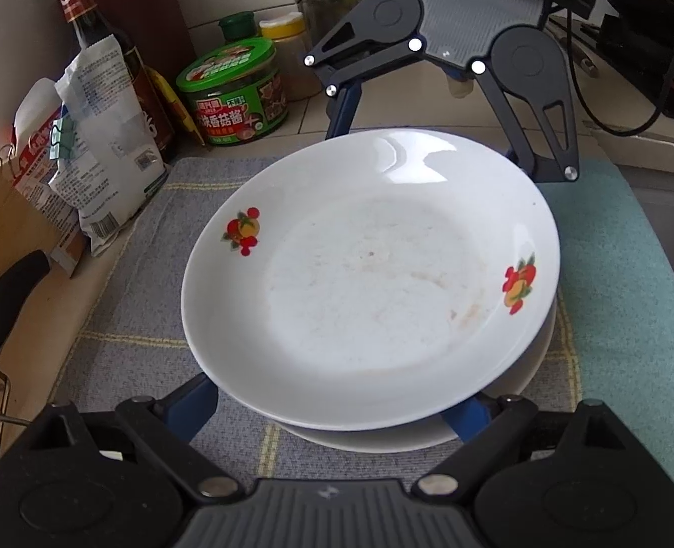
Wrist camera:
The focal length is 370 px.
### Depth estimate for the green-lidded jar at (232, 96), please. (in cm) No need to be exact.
31 cm

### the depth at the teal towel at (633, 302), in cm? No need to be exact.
18 cm

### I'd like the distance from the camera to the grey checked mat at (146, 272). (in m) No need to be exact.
0.26 m

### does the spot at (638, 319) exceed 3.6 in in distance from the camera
yes

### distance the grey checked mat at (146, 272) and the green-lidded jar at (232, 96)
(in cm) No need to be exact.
18 cm

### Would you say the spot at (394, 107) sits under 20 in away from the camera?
yes

